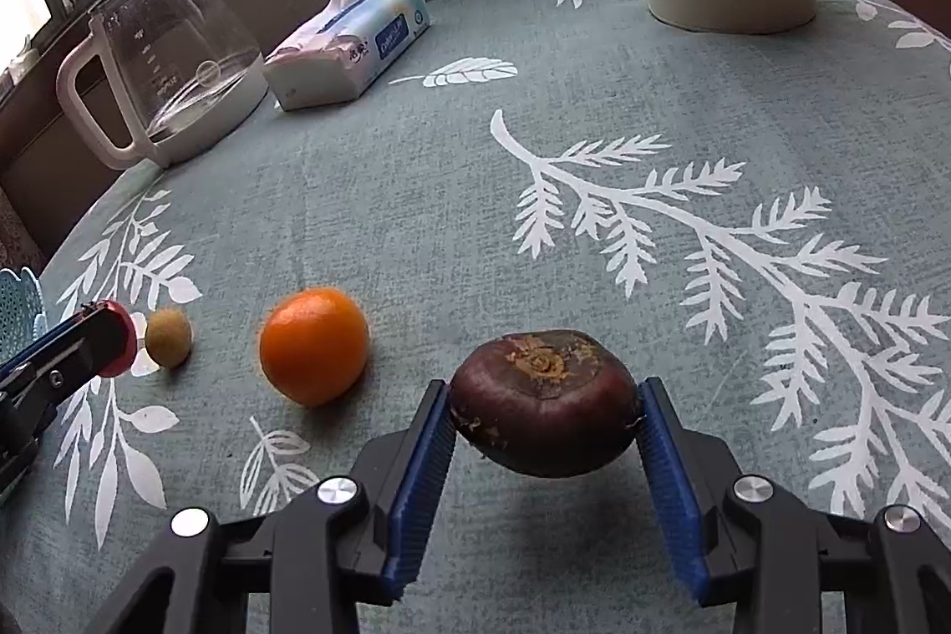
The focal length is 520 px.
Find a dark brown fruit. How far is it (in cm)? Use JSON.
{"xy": [547, 404], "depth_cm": 10.6}
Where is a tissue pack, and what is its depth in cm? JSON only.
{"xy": [329, 62], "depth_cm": 33.0}
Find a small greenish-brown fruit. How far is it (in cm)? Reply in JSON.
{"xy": [166, 329], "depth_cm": 19.3}
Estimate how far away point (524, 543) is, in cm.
12.2
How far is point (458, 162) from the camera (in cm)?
24.7
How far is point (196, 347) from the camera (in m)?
0.207
